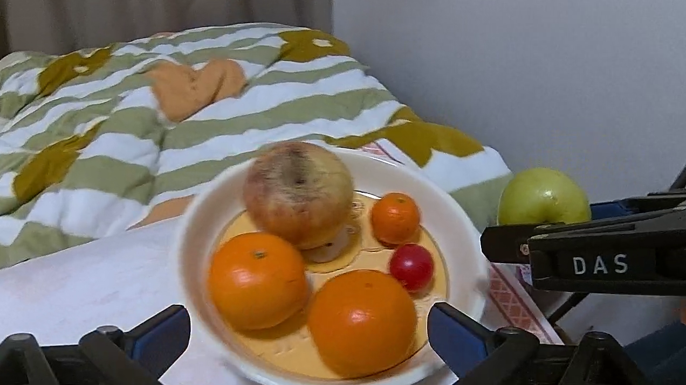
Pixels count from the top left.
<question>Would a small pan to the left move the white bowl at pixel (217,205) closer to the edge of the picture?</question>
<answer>no</answer>
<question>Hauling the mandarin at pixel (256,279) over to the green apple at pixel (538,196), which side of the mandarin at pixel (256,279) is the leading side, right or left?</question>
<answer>right</answer>
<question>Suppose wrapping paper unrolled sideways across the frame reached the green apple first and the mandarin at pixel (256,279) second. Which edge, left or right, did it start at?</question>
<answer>right</answer>
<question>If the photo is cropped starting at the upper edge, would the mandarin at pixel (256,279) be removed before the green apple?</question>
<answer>no</answer>
